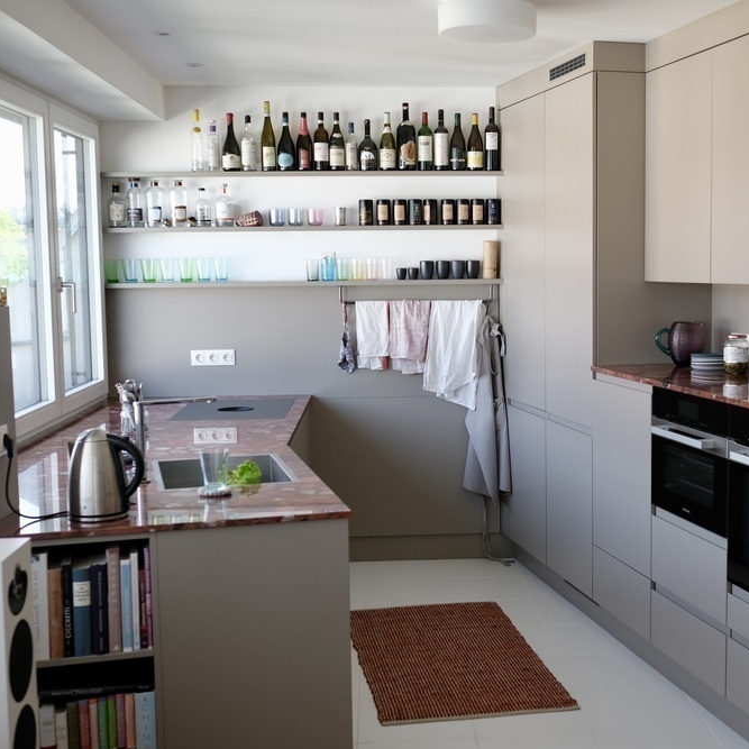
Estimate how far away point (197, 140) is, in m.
5.691
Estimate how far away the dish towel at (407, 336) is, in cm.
592.8
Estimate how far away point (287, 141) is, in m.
5.743
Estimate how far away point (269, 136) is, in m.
5.777
